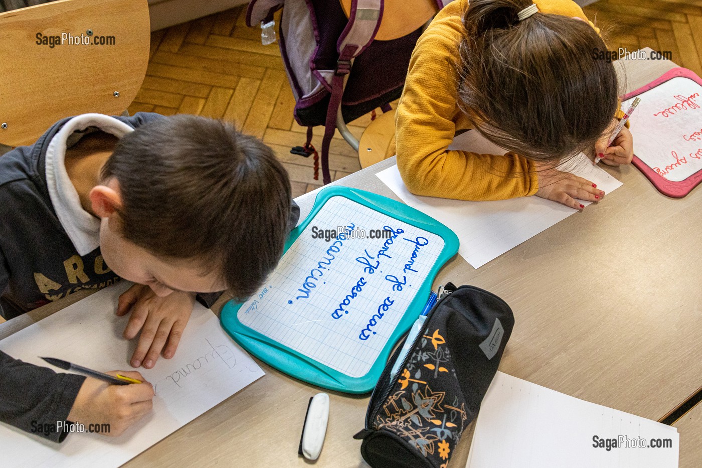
Please work out how wide the blue pen located at x=413, y=334 is. I need it in millimetres. Reply in plain English.
Answer:
Looks like 11 mm.
Real size comparison: the teal framed whiteboard located at x=342, y=289 versus the pencil located at x=91, y=372. Which is bigger? Reply in plain English.
Answer:
I think the teal framed whiteboard.
Looking at the picture, what's the actual width of the teal framed whiteboard located at x=342, y=289? I need it in millimetres. Reply in plain English.
Answer:
My estimate is 211 mm.
Exceeds 50 mm in width: the white whiteboard eraser located at x=314, y=427? (Y/N)
Answer:
N
Compute the real length of the white whiteboard eraser located at x=314, y=427. I need it in millimetres. Reply in plain English.
Answer:
82 mm end to end.
will need to grip the pencil located at x=91, y=372, how wide is it
I need it in millimetres. Reply in plain English.
Answer:
Something like 8 mm.
Which of these is closer to the viewer: the teal framed whiteboard located at x=342, y=289 or the pencil located at x=91, y=372? Reply in plain English.
Answer:
The pencil is nearer the lens.
